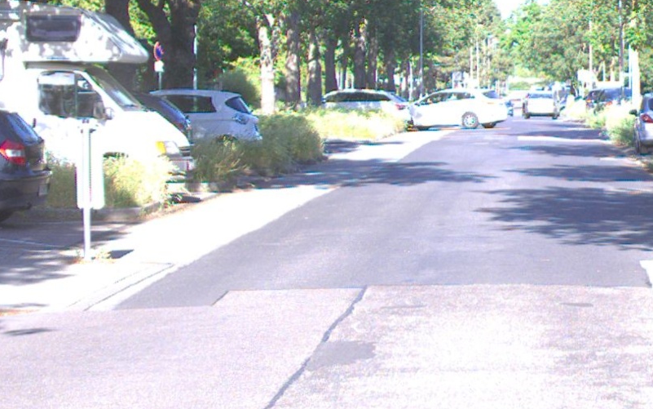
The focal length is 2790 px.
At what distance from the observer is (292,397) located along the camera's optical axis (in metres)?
14.3

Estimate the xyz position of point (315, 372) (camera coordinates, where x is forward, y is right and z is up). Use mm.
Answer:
(15732, -64, -934)

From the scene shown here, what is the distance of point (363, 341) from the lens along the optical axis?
1738 cm

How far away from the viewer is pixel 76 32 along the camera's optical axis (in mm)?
39947

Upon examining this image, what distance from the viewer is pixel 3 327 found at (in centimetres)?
1923

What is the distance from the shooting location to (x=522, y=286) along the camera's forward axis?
2143 cm

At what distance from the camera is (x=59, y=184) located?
32.0m

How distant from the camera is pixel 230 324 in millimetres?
18620

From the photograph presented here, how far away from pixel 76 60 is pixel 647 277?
17.3m

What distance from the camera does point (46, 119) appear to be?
3219 centimetres

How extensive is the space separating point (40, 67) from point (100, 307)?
58.4 feet

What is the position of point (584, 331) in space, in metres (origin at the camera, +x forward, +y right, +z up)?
(17.77, 1.65, -0.81)

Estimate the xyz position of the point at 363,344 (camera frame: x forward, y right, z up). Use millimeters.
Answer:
(17178, 227, -853)

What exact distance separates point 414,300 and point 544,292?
1.12 metres

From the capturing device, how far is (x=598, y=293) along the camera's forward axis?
21.1 metres
